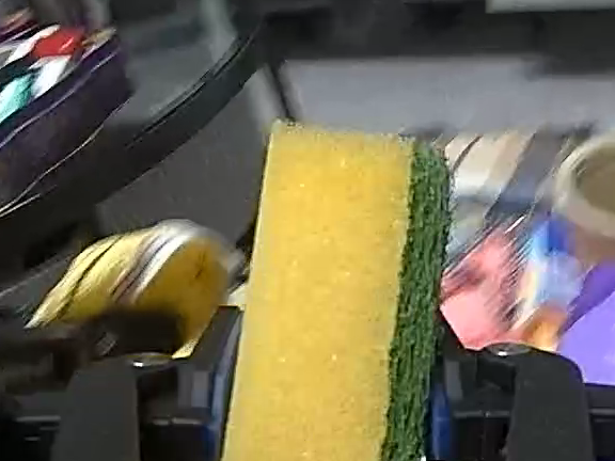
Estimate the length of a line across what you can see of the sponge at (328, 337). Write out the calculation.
Actual span ≈ 2.6 cm
Edges: (242, 327), (434, 351)
Span in pixels = √((434 − 242)² + (351 − 327)²) = 193 px
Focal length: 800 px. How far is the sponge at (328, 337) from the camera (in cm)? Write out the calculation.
Distance from the camera = focal length × actual span ÷ span in pixels = 800 × 2.6 ÷ 193 = 10.8 cm
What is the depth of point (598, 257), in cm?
32.1
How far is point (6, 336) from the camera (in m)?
0.219
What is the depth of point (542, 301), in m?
0.372
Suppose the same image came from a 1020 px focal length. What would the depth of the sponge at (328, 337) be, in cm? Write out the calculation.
Distance from the camera = focal length × actual span ÷ span in pixels = 1020 × 2.6 ÷ 193 = 13.7 cm
